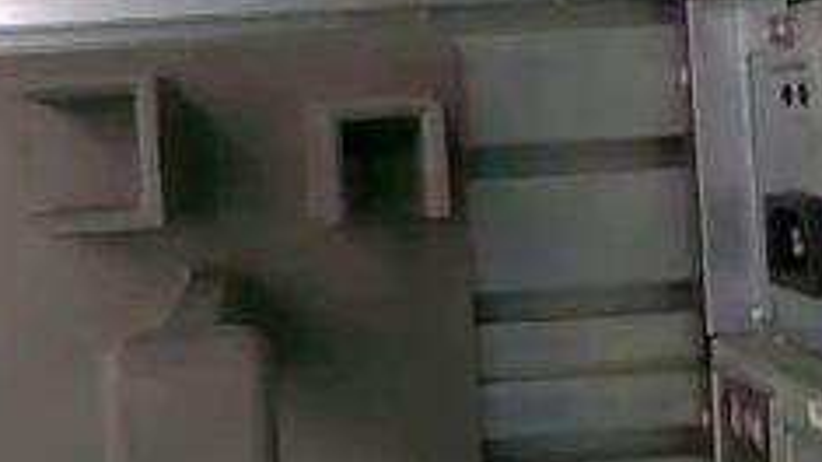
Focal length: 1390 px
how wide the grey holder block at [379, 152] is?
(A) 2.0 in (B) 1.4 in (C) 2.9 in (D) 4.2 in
(B)
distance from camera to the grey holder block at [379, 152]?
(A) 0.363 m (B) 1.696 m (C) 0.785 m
(A)
